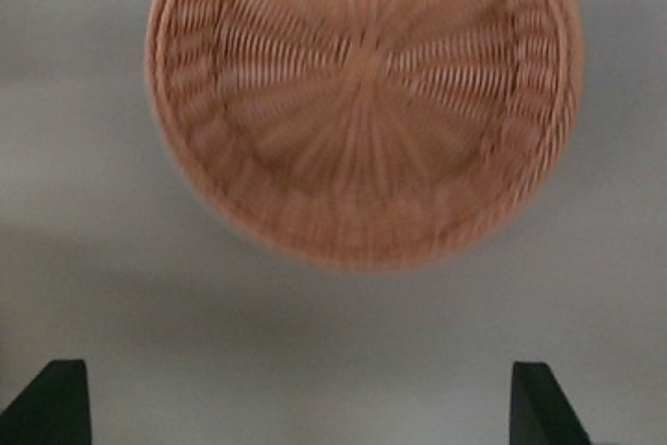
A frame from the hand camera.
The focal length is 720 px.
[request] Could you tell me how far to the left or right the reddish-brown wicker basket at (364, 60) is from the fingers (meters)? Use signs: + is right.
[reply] 0.018
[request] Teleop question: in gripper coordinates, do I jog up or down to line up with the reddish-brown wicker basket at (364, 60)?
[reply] up
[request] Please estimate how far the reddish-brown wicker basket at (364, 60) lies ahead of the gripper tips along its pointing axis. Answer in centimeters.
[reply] 37.6
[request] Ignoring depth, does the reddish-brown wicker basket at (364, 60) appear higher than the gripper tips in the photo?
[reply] yes
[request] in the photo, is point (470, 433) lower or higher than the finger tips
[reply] lower
